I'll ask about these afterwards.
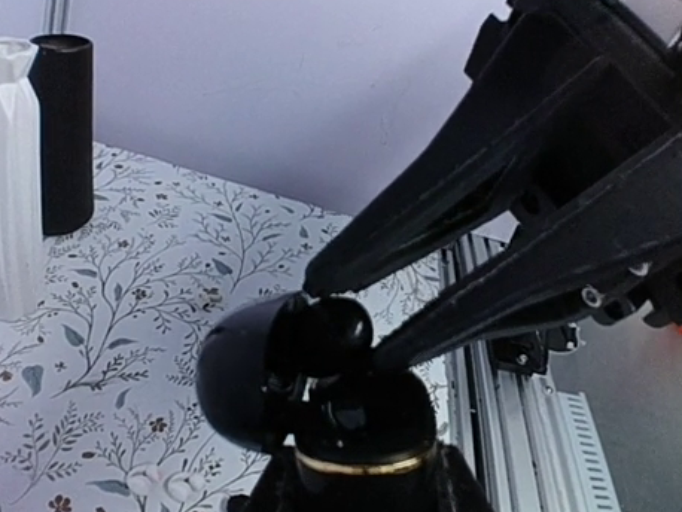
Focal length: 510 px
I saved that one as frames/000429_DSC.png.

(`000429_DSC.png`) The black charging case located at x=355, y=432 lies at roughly eight centimetres from the camera.
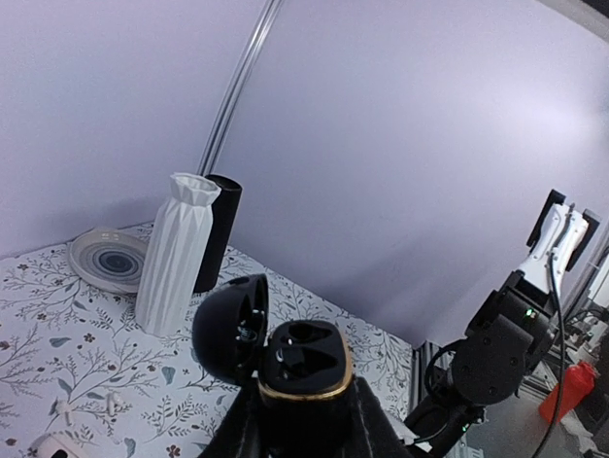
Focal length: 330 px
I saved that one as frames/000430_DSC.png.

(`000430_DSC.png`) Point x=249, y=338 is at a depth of nine centimetres.
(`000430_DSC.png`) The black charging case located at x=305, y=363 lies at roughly eight centimetres from the camera.
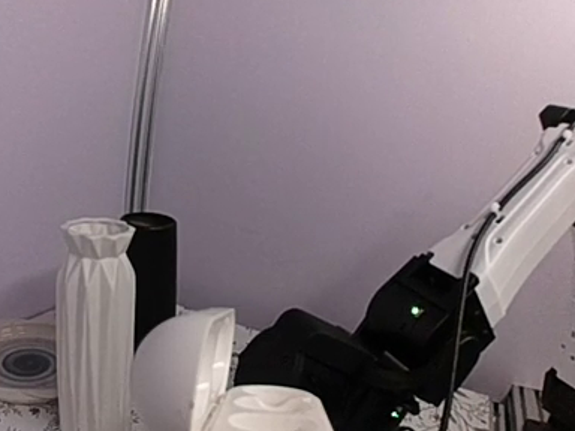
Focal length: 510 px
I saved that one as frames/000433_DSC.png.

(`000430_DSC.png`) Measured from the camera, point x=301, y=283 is eighty-six centimetres away.
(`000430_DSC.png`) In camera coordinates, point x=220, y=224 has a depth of fifty-six centimetres.
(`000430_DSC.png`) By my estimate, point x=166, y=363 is forty-one centimetres from the camera.
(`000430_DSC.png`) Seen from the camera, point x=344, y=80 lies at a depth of seventy-four centimetres.
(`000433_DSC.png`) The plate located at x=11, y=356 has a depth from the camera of fifty-nine centimetres.
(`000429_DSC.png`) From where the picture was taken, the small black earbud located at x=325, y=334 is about ten centimetres away.
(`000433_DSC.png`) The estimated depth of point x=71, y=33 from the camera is seventy centimetres.
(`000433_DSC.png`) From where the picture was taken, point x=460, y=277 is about thirty-three centimetres away.
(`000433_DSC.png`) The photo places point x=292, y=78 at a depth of eighty-one centimetres.
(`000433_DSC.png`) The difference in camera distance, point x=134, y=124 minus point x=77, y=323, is forty-six centimetres.
